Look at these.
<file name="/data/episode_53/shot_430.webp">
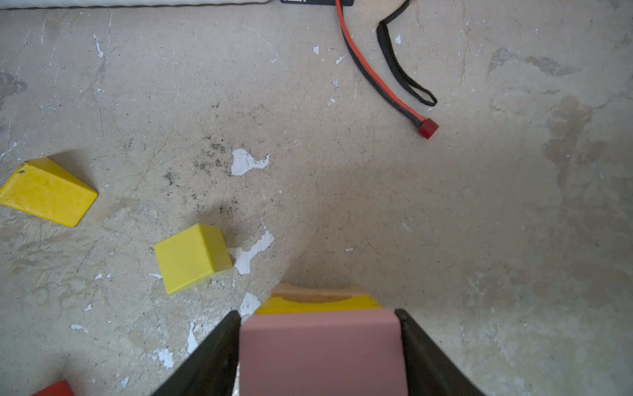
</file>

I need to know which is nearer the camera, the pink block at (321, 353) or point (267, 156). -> I'd say the pink block at (321, 353).
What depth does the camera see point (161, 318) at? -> Around 15.5cm.
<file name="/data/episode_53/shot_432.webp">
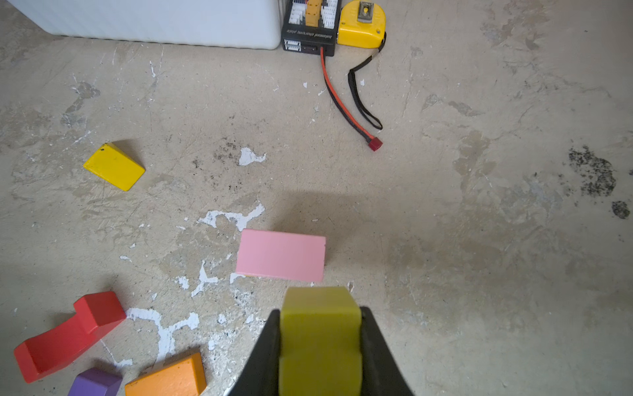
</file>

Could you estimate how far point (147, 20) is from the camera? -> I'd estimate 25.7cm.
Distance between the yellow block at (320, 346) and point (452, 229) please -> Around 21.0cm.
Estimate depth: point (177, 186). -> Around 24.4cm.
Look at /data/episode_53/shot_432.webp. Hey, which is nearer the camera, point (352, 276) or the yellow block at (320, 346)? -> Closer: the yellow block at (320, 346)
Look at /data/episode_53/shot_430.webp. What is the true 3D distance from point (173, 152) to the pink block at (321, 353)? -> It comes to 17.4cm.
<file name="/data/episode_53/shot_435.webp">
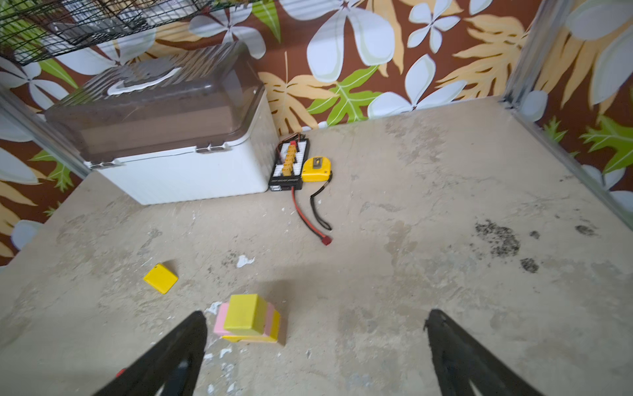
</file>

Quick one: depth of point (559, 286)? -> Approximately 26.7cm.
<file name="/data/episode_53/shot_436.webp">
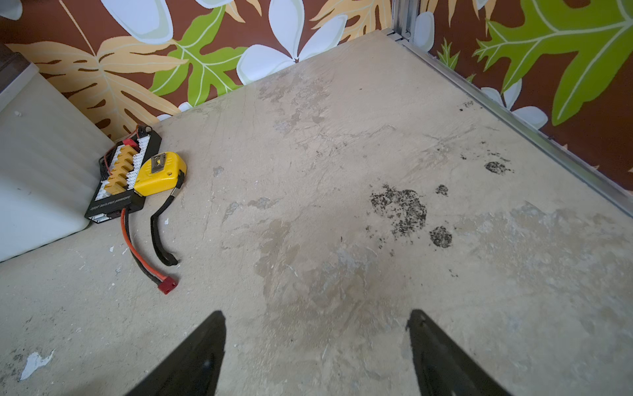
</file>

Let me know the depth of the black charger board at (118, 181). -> Roughly 30.5cm.
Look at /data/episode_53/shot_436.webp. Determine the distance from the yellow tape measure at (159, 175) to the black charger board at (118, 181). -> I get 6.8cm.
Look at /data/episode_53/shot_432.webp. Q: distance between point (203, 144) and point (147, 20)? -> Roughly 14.9cm in a straight line.
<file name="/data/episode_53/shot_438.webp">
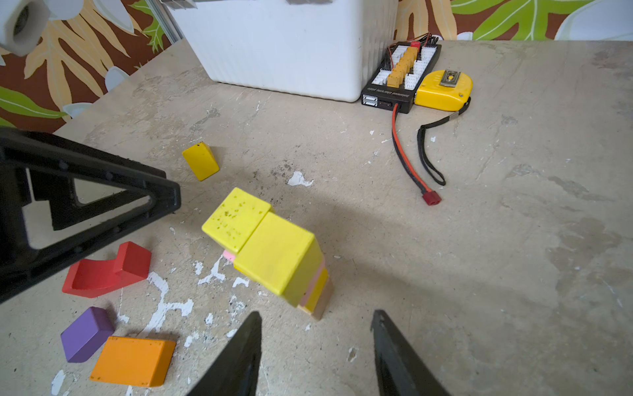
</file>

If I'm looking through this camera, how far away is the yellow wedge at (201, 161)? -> I'd estimate 29.4cm.
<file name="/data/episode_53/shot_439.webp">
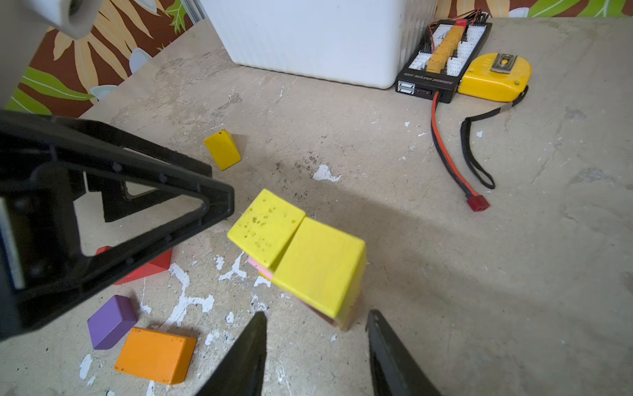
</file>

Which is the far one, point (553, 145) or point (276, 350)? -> Point (553, 145), I'd say.
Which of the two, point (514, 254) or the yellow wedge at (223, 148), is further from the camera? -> The yellow wedge at (223, 148).
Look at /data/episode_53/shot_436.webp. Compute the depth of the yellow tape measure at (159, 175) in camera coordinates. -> It's 29.1cm away.
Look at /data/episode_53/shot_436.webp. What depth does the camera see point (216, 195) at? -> It's about 28.4cm away.
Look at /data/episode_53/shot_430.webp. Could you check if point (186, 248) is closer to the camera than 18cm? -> yes
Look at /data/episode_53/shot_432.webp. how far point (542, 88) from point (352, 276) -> They're about 32.3cm apart.
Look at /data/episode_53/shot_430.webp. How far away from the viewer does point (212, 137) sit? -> It's about 18.0cm away.
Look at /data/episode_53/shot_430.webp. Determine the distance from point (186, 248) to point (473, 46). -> 26.8cm
